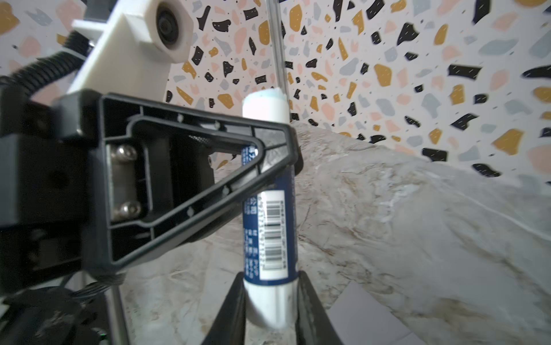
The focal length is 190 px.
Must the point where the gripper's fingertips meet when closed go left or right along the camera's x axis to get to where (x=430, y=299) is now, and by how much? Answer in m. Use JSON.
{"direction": "right", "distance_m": 0.241}

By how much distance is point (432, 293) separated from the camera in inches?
11.66

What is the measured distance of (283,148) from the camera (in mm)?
76

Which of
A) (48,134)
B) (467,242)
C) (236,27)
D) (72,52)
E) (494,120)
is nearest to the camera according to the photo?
(48,134)

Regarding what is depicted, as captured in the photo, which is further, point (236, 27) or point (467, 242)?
point (236, 27)

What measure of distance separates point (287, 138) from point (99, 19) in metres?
0.117

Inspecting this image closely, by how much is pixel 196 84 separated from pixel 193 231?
60.5 cm

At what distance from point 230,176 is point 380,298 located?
347 mm

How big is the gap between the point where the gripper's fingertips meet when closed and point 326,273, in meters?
0.294

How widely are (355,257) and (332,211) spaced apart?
0.353 feet

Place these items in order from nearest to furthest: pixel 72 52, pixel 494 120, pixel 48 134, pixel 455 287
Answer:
pixel 48 134
pixel 72 52
pixel 455 287
pixel 494 120

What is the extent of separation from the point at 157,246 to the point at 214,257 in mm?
371

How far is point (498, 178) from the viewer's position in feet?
1.462

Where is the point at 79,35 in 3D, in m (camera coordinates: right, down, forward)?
(-0.110, -0.073, 0.111)

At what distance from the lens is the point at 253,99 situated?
0.088 metres

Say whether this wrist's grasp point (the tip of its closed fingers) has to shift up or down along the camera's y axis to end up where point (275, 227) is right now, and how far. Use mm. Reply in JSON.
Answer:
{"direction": "up", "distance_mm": 29}

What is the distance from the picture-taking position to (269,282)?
7.6 centimetres

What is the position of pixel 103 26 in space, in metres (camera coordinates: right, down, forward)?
(-0.086, -0.069, 0.099)

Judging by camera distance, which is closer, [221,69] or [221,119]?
[221,119]

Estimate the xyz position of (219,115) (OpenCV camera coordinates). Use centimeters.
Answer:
(-2.1, -2.1, 7.9)

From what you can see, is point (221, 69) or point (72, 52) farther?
point (221, 69)

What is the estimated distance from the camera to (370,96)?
1.869 feet

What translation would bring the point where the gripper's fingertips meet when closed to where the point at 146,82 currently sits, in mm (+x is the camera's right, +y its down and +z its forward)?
(-75, -101, 24)

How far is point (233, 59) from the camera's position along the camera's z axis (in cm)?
63.3

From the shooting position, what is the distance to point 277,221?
8.0 centimetres

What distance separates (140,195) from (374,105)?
2.110ft

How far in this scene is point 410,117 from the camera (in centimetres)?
52.2
